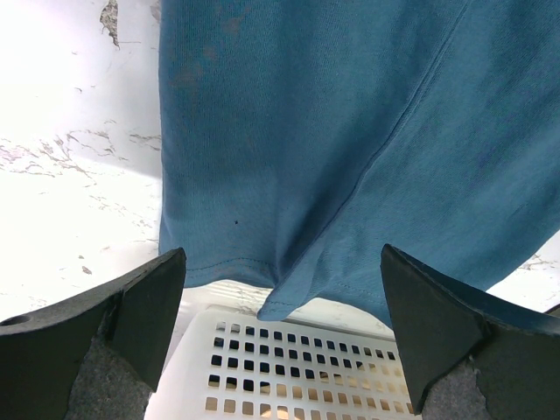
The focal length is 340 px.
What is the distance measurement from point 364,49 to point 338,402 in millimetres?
204

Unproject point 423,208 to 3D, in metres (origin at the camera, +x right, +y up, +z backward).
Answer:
(0.072, 0.001, -0.178)

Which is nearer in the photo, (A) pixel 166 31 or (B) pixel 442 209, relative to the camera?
(A) pixel 166 31

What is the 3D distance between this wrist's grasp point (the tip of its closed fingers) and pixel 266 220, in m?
0.040

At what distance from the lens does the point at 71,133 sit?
159mm

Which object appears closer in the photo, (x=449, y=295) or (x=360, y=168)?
(x=449, y=295)

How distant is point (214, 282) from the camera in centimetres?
22.0

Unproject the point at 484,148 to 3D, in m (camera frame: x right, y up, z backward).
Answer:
(0.088, 0.028, -0.151)

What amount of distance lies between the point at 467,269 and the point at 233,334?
158 millimetres

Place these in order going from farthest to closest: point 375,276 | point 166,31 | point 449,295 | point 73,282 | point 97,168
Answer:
1. point 73,282
2. point 375,276
3. point 97,168
4. point 166,31
5. point 449,295

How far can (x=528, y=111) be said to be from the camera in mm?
136

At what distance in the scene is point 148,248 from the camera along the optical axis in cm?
21.7

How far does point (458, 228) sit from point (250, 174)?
0.386 ft

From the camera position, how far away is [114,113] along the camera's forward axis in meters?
0.151

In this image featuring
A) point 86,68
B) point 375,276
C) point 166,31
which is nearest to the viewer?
point 166,31

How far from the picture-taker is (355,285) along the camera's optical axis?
0.744 feet

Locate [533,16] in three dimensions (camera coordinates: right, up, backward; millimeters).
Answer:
(83, 66, -114)

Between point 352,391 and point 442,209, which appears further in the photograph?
point 352,391

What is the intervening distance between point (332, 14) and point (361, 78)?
25 millimetres

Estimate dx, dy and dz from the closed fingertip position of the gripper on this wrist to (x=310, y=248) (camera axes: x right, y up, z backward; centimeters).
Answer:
(1.4, 0.0, -2.5)

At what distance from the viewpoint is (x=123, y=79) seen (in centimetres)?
14.0

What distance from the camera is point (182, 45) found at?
11.8 centimetres

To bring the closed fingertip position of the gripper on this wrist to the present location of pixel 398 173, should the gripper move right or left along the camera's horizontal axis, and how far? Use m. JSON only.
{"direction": "right", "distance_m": 0.055}

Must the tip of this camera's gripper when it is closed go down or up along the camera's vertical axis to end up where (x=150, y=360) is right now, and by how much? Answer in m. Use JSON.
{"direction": "down", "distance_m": 0.030}

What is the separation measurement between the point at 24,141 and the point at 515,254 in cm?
26.2

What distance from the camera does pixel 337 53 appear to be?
0.121 meters

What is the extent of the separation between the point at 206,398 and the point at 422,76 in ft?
0.638
